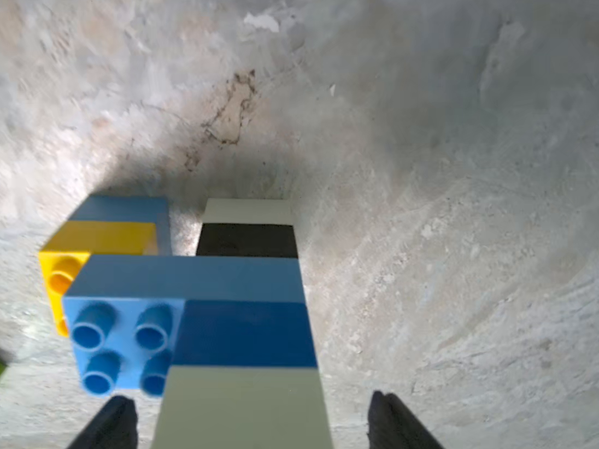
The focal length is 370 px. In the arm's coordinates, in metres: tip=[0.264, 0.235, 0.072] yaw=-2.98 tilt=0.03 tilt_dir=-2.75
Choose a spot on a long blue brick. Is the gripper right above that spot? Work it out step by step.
Long blue brick: pixel (252, 335)
Spot straight below the gripper: (243, 248)
Gap right in the image: about 0.002 m
Gap up in the image: about 0.023 m (measured in the arm's xy plane; from this camera angle, the point appears below the landing spot)
Image right, in the arm's axes = (cos(yaw), sin(yaw)) = (cos(-2.98), sin(-2.98)) = (-0.987, -0.161)
Image up, in the arm's axes = (-sin(yaw), cos(yaw)) = (0.161, -0.987)
Move = gap right * image right + gap up * image up = 0.002 * (-0.987, -0.161) + 0.023 * (0.161, -0.987) = (0.002, -0.023) m
Target = tip + move = (0.264, 0.235) + (0.002, -0.023) = (0.266, 0.212) m
Distance to move = sqrt(0.002^2 + (-0.023)^2) = 0.023 m
Lined up (within 0.02 m)? 0.023 >= 0.02, so no
